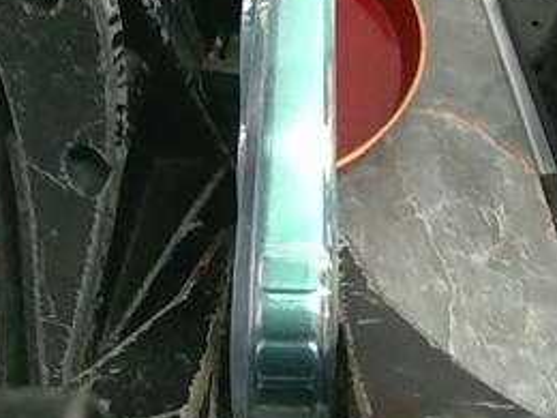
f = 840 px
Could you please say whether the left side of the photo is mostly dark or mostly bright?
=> Mostly dark
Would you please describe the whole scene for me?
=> A shiny, translucent teal item with clear edges runs down the middle of the view. Behind it to the right are a round red item with an orange rim and a grey, marbled-looking surface. The left side is filled with dark, worn-looking shapes with pale scuffed edges.
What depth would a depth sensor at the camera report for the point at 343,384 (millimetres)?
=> 83 mm
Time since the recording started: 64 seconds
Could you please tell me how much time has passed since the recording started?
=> 64 seconds
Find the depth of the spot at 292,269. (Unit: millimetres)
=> 94 mm
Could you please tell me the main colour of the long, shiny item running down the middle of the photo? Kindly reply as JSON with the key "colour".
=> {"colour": "teal"}
